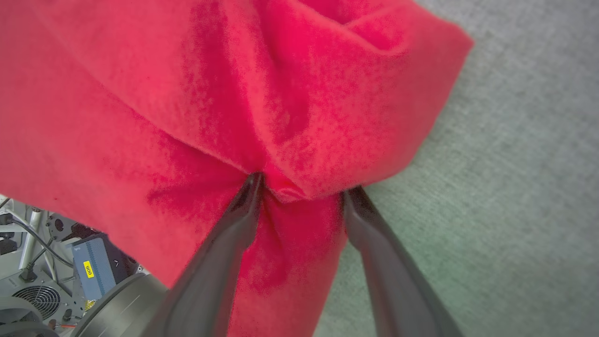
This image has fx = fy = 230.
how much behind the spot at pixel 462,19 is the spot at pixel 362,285 about 2.9 cm
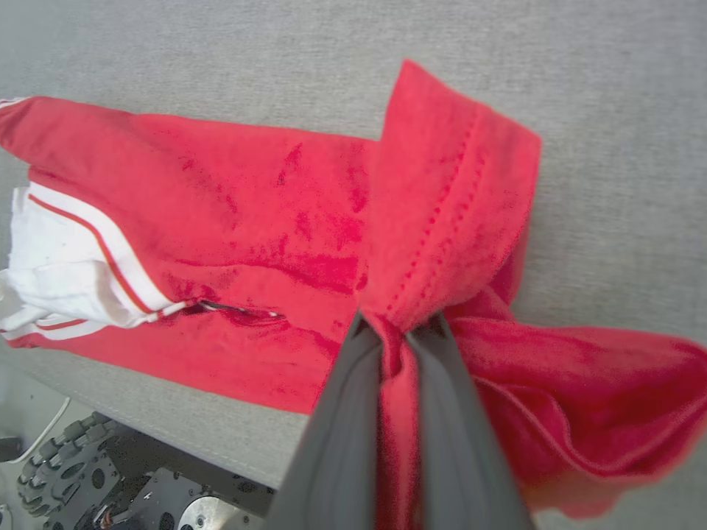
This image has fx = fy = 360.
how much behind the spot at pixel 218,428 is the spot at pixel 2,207 about 9.9 cm
